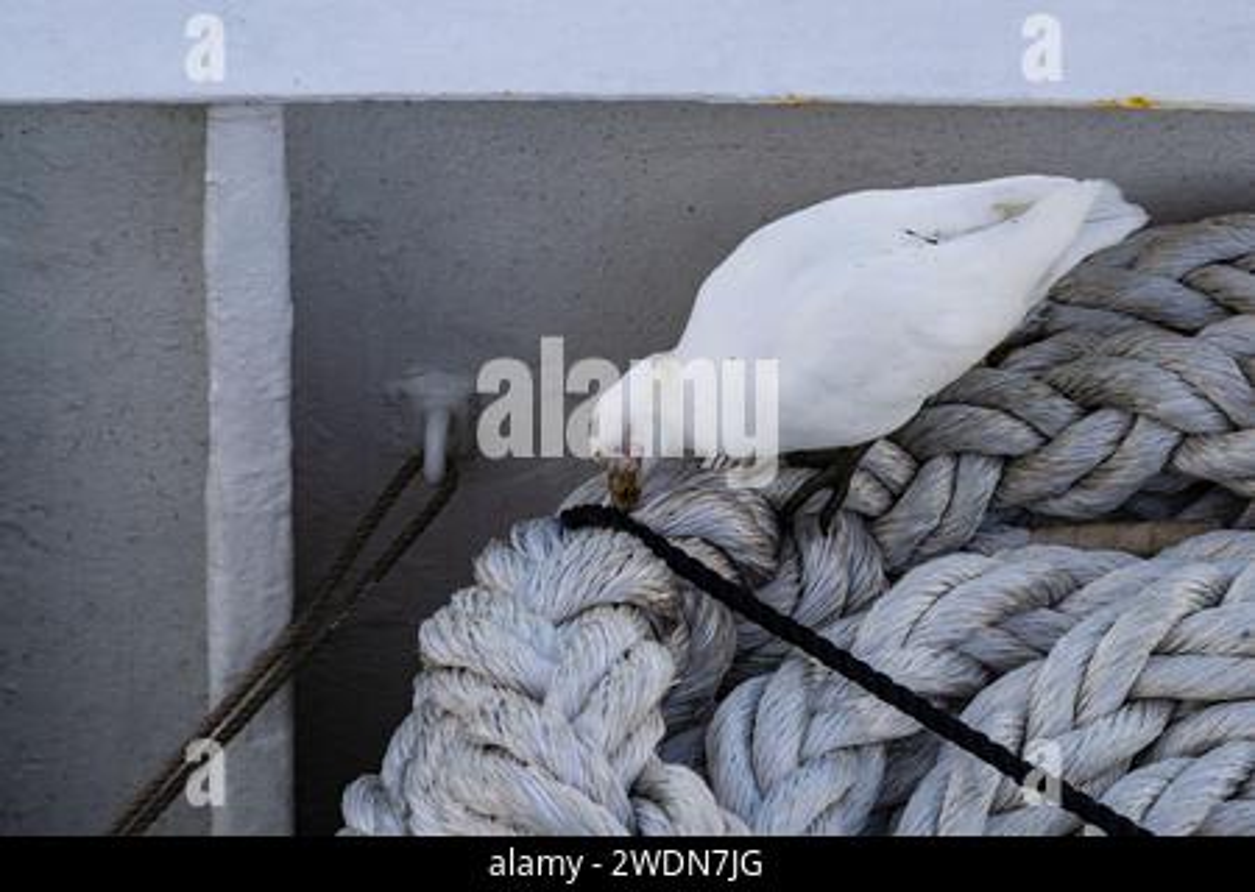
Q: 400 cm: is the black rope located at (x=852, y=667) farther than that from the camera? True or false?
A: False
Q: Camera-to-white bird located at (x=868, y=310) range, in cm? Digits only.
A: 193
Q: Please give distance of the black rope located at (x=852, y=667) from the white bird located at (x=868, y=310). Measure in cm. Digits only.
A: 23
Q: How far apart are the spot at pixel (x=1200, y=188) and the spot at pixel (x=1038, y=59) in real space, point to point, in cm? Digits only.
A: 20
